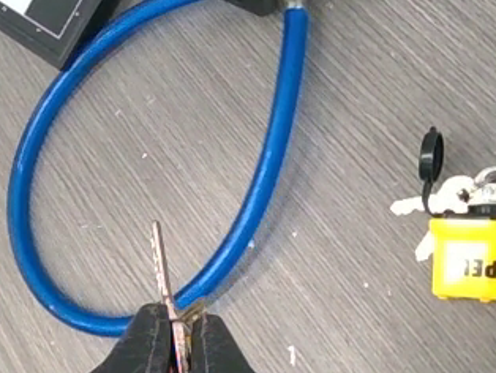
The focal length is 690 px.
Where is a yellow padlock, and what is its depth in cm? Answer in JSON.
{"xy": [490, 242], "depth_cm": 28.5}
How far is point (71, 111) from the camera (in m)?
0.43
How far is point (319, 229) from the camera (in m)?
0.35
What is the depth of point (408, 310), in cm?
32.4
